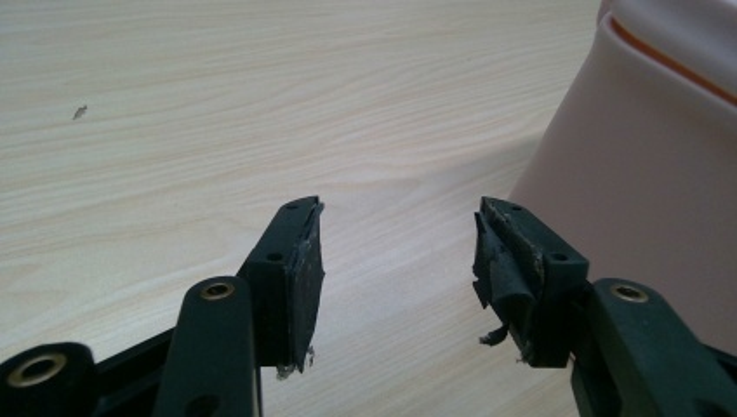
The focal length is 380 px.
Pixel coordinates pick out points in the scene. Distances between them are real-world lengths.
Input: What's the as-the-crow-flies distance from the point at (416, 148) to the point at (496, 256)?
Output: 18.9 cm.
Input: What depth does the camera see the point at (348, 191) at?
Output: 23.7 cm.
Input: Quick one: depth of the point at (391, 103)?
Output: 30.5 cm.
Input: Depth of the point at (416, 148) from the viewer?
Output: 27.2 cm.
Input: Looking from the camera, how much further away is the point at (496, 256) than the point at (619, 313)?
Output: 2.9 cm.
